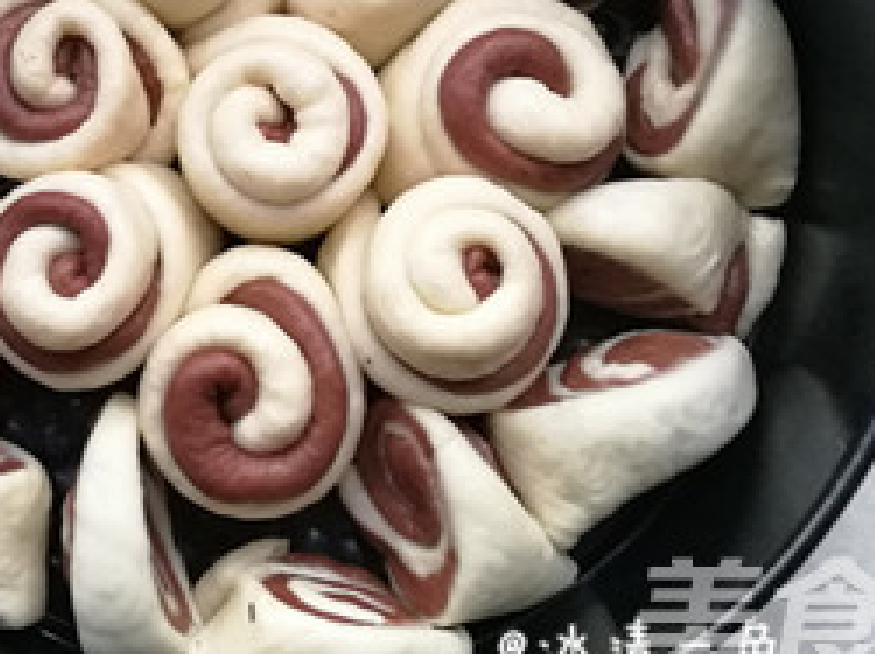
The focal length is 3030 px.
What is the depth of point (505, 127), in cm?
53.7
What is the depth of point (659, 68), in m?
0.56
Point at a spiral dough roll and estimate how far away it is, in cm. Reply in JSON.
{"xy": [253, 386], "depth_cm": 53.1}
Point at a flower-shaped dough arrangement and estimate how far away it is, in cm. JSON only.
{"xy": [274, 176], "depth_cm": 53.3}
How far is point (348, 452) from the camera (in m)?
0.54
